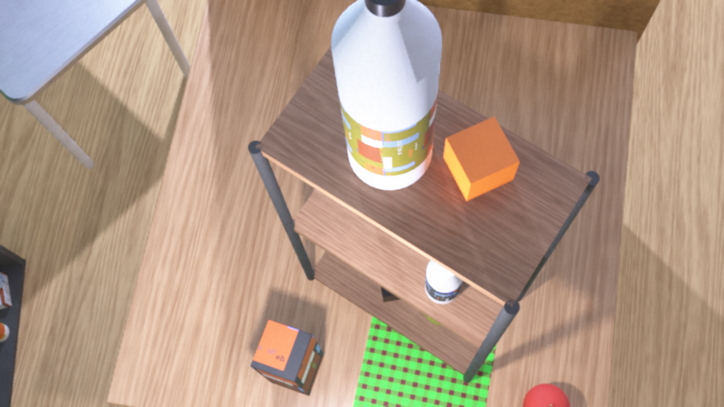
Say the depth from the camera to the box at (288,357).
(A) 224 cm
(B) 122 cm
B
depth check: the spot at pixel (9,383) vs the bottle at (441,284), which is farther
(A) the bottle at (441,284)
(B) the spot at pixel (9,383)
B
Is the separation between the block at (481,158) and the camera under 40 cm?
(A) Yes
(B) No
B
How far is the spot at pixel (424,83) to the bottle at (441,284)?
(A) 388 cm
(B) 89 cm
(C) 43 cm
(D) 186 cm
C
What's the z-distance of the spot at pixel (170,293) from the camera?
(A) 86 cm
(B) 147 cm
B
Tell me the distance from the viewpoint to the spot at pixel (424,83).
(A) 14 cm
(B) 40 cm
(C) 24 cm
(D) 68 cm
D
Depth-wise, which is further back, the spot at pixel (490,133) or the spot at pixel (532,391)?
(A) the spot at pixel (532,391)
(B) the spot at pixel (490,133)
A
